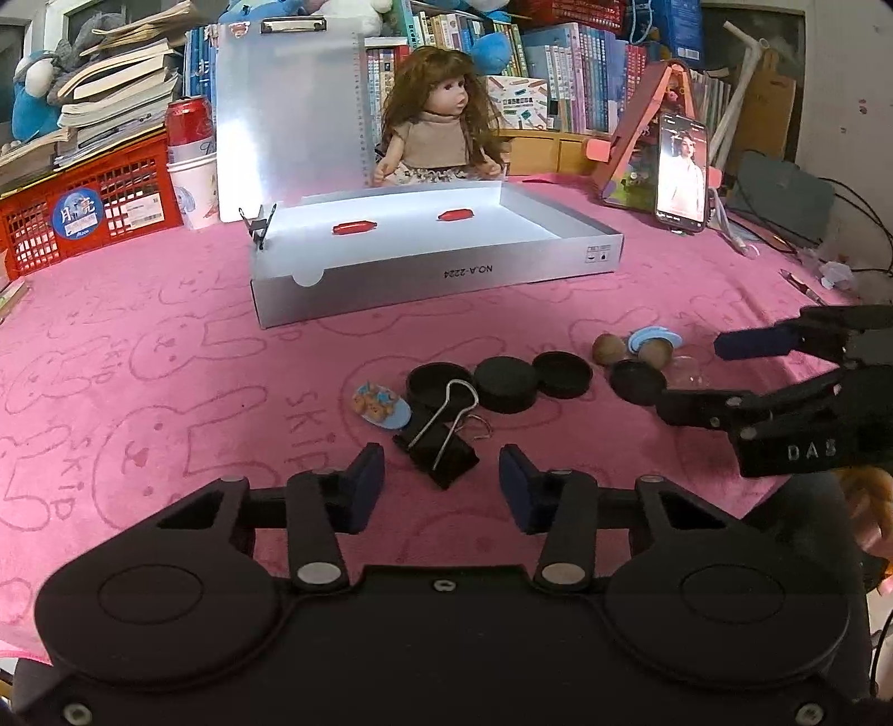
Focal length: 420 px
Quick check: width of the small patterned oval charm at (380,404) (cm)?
1.8 cm

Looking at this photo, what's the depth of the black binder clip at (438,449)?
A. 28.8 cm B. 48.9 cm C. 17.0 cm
C. 17.0 cm

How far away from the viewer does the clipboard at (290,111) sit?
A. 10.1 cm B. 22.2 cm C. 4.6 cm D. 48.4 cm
D. 48.4 cm

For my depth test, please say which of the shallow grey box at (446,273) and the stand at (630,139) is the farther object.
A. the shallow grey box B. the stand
B. the stand

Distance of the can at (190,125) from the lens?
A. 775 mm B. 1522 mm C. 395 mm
C. 395 mm

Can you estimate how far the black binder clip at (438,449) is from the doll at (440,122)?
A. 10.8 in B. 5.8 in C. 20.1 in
C. 20.1 in

